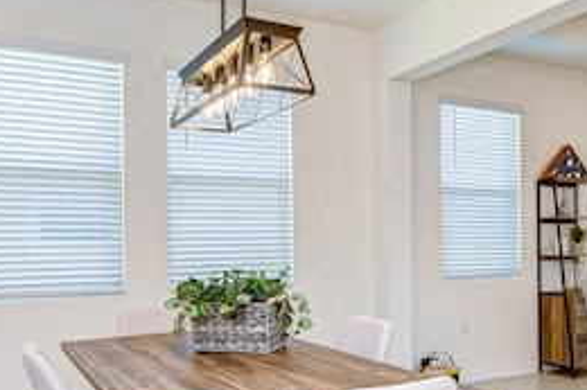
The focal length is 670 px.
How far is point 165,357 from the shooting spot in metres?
2.60

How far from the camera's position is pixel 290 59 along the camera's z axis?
169 inches

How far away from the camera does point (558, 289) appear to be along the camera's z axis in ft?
19.3

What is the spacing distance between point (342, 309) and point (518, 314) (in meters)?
1.81

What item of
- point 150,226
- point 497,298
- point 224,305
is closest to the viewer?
point 224,305

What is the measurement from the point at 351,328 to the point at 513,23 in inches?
75.2

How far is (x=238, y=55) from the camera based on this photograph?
2415 mm

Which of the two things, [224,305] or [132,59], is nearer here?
[224,305]

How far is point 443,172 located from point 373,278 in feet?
3.67

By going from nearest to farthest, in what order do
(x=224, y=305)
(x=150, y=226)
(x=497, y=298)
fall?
(x=224, y=305) < (x=150, y=226) < (x=497, y=298)

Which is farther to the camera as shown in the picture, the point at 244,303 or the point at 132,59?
the point at 132,59

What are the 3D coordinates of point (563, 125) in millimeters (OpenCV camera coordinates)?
(2514, -644, 6024)

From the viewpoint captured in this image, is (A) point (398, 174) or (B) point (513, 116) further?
(B) point (513, 116)

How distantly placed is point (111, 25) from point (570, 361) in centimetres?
442

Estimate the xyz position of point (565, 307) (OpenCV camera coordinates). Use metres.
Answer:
(2.33, 0.97, 5.49)

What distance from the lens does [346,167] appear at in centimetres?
496

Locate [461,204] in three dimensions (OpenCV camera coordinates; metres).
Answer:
(1.43, 0.08, 5.51)

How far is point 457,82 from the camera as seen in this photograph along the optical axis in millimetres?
5484

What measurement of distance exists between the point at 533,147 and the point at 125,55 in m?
3.59

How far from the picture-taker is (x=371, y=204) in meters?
5.04

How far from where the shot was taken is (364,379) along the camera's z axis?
2.13 metres

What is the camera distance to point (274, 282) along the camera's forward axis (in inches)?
110

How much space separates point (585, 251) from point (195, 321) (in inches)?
180
